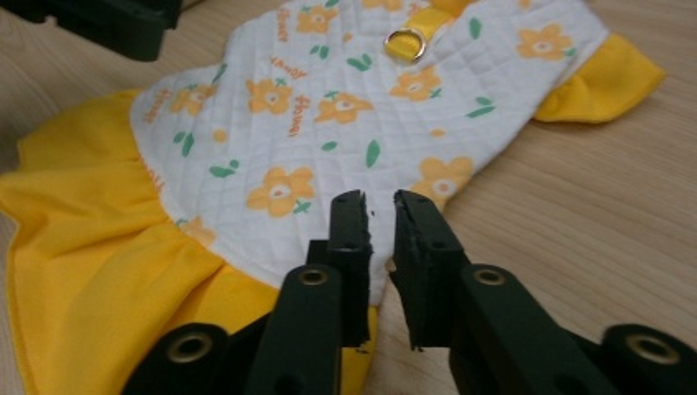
Input: From the camera's point of view, is the point at (x=130, y=148) more than 4.3 inches away? Return a boolean.
Output: True
Input: From the camera's point of view, is the point at (x=117, y=328) more than 2 inches away? Return a boolean.
Output: True
Input: From the camera's point of view, is the point at (x=186, y=112) more than 4.5 inches away? Return a boolean.
Output: True
